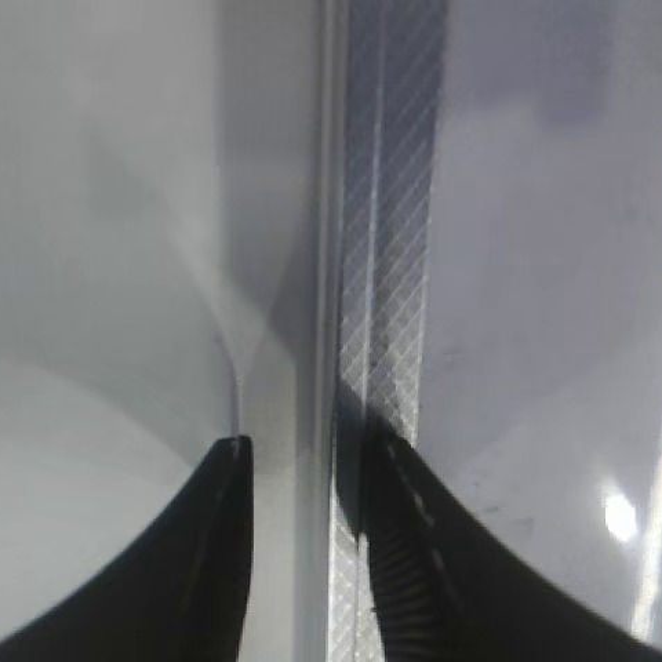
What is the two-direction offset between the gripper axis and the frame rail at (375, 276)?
Move the gripper 1.0 centimeters to the right and 4.0 centimeters up.
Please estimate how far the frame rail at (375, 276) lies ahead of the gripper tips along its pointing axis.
The frame rail at (375, 276): 1.1 centimeters.
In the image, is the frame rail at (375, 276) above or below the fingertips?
The frame rail at (375, 276) appears above the fingertips in the image.
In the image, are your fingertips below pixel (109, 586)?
No.
